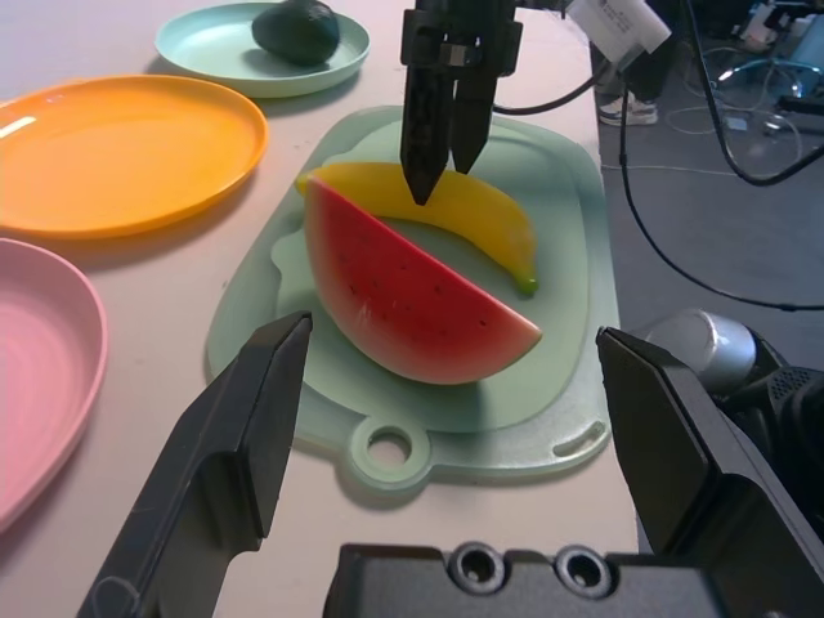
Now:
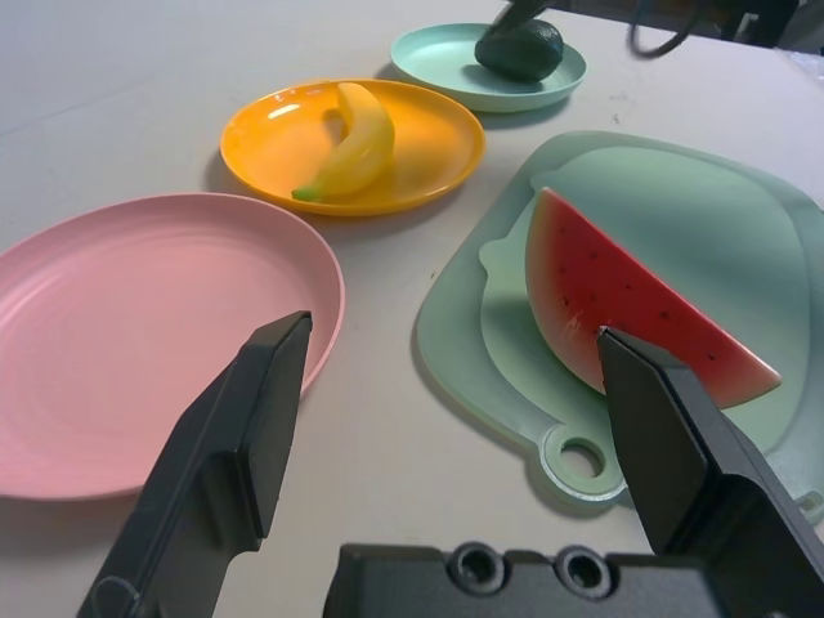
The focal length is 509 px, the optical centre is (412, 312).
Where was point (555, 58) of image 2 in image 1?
[335, 35]
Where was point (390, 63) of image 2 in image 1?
[158, 56]
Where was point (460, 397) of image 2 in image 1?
hidden
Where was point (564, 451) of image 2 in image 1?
[372, 443]
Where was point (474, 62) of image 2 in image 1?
[254, 46]
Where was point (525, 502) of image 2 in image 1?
[339, 507]
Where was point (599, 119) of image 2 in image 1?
[388, 93]
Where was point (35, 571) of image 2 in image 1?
out of view
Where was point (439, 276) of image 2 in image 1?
[230, 284]
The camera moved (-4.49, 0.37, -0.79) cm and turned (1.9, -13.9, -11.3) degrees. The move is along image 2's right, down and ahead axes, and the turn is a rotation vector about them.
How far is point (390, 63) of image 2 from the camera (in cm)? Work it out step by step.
Same point in image 1: (158, 56)
Lens distortion: small
Without the rotation = (158, 56) rotated by (-1.9, 13.9, 11.3) degrees = (347, 65)
Shift in x = 347 - 390 = -43 px
Pixels from centre = 347 - 412 = -65 px
Depth = (focal length × move right - pixels from centre × move ahead) / shift = (509 × (-4.49) - (-65) × (-0.79)) / (-43) = (-2285.41 - 51.35) / (-43) = -2336.76 / (-43) = 54.3 cm
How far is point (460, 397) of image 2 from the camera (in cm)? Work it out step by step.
Same point in image 1: hidden, so can't triangulate
Depth by eye ≈ 26.0 cm
